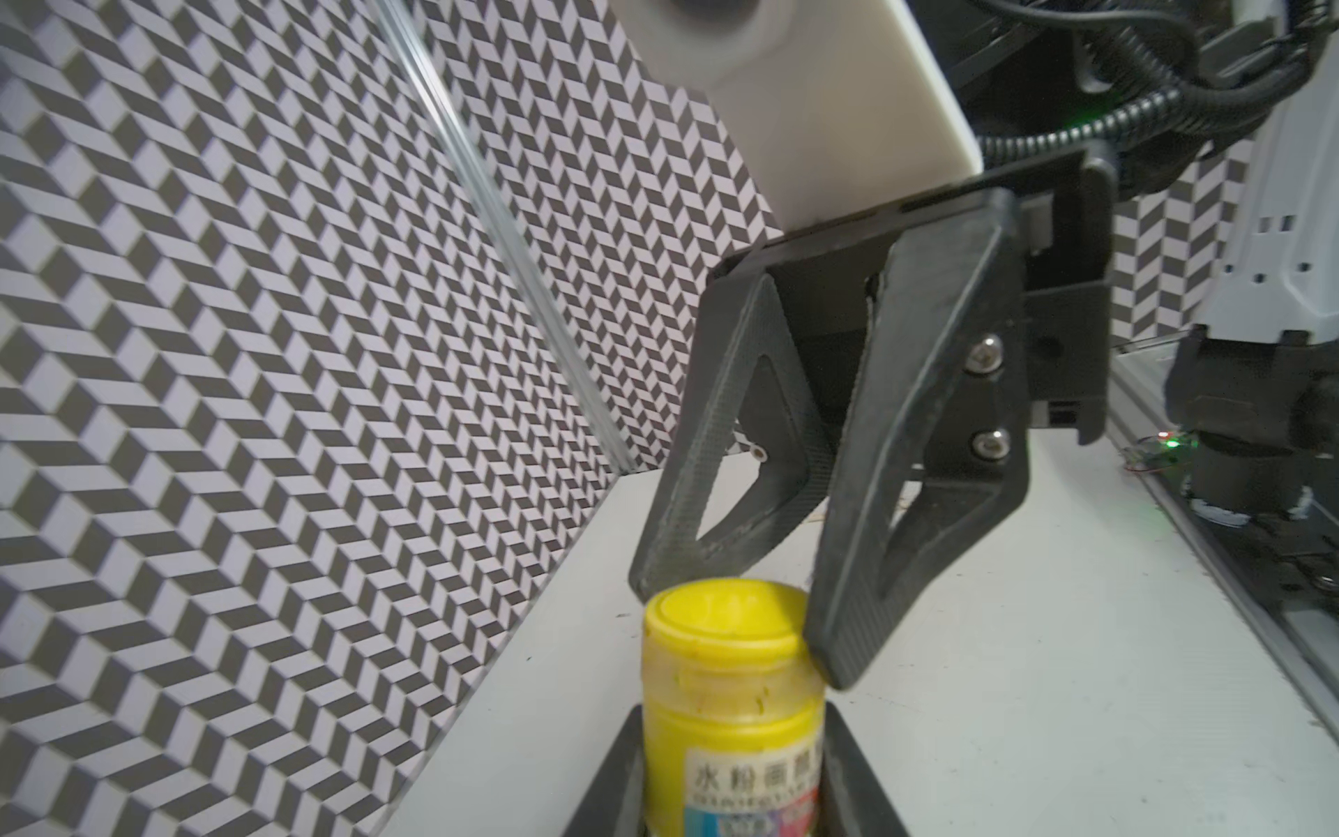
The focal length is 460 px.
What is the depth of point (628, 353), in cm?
78.6
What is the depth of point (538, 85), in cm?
61.4
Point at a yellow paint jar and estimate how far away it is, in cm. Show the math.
Location: (732, 684)
Opposite edges: (644, 707), (823, 707)
Size in pixels = 823 − 644 = 179 px
Physical size ≈ 3.0 cm
Distance = focal length × physical size / size in pixels = 460 × 3.0 / 179 = 7.7 cm
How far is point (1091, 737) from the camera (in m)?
0.297
